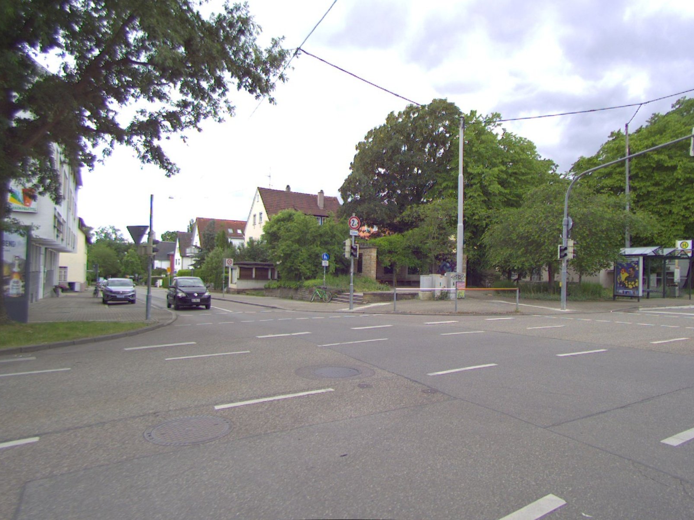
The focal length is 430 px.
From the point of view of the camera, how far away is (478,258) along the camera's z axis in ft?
126

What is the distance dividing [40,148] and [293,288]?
61.1 feet

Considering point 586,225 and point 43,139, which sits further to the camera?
point 586,225

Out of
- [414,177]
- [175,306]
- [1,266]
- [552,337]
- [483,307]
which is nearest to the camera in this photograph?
[552,337]

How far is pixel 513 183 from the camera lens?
40374 millimetres

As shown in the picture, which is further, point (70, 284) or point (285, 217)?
point (70, 284)

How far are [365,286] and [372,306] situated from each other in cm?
900

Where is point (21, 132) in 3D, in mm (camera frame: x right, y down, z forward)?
(-7525, -2823, 9936)

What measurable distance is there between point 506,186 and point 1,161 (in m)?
34.0

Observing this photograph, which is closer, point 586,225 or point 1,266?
point 1,266

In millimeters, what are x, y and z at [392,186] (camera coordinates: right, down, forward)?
(4230, -6666, 39989)

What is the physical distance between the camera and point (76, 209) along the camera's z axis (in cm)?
4321

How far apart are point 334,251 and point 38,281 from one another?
2162 centimetres

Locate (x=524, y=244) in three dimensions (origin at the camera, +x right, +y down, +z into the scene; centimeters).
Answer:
(991, -82, 2385)

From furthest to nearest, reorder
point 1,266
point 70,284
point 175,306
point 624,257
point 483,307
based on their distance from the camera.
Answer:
1. point 70,284
2. point 624,257
3. point 175,306
4. point 483,307
5. point 1,266

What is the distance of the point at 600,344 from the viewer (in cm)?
862

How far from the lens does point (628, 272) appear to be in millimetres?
22661

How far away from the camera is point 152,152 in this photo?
539 inches

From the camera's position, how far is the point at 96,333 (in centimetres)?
991

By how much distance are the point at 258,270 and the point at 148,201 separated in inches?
1073

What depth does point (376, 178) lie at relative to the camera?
36792mm

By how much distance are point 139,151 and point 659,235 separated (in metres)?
31.0

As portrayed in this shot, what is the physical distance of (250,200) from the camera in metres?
53.4
